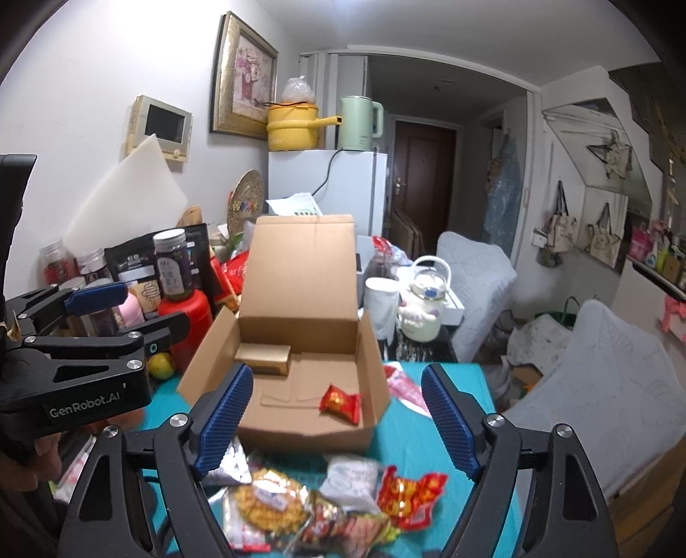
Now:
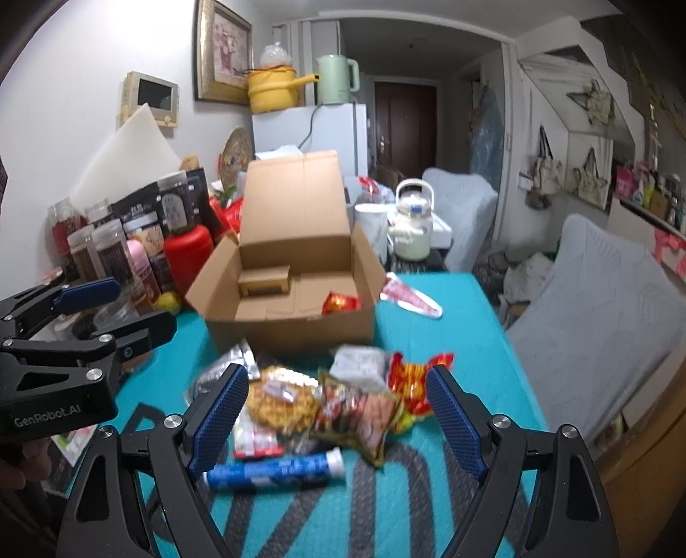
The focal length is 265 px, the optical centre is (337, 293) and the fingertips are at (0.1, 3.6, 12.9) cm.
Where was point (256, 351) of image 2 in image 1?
[248, 451]
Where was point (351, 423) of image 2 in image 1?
[337, 540]
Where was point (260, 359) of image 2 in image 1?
[251, 458]
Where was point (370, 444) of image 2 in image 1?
[354, 555]
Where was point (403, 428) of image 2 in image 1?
[386, 541]
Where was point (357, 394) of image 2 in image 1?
[346, 517]
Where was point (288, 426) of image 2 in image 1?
[277, 530]
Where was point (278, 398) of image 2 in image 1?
[268, 505]
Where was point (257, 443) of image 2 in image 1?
[246, 538]
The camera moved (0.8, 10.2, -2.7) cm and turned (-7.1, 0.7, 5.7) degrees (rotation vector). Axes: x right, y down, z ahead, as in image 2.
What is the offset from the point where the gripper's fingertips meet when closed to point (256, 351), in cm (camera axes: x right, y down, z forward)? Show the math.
Same point in image 1: (248, 451)
Lens distortion: too large to triangulate
Estimated depth ≈ 35.9 cm
Right of the camera ≈ -11.6 cm
Down from the camera ≈ 8.3 cm
From the fingertips = (right, down, depth) − fingertips = (-11.6, 8.3, 35.9) − (0.1, 3.6, 12.9) = (-11.7, 4.7, 23.0) cm
Is that point where the fingertips would close? no
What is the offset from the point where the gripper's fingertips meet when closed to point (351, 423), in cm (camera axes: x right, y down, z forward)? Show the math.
Same point in image 1: (337, 540)
Lens distortion: too large to triangulate
Estimated depth ≈ 24.4 cm
Right of the camera ≈ 1.5 cm
Down from the camera ≈ 13.1 cm
From the fingertips = (right, down, depth) − fingertips = (1.5, 13.1, 24.4) − (0.1, 3.6, 12.9) = (1.4, 9.5, 11.5) cm
Is that point where the fingertips would close? no
